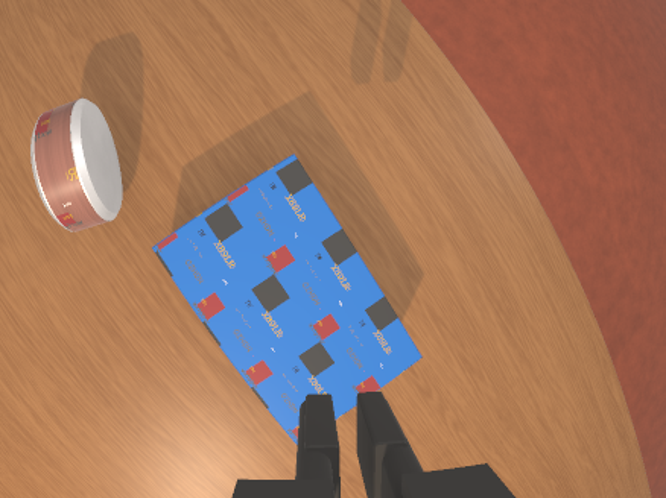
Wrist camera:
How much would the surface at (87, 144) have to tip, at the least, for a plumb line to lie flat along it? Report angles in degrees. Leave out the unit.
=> 1
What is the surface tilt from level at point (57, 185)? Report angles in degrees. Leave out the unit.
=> 27
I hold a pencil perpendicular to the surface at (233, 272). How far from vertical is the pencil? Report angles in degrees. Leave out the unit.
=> 0
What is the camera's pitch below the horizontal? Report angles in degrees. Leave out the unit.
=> 78
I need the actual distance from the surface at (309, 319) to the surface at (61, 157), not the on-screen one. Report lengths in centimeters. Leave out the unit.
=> 18
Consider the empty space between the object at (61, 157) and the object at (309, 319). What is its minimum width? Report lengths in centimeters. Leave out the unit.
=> 4
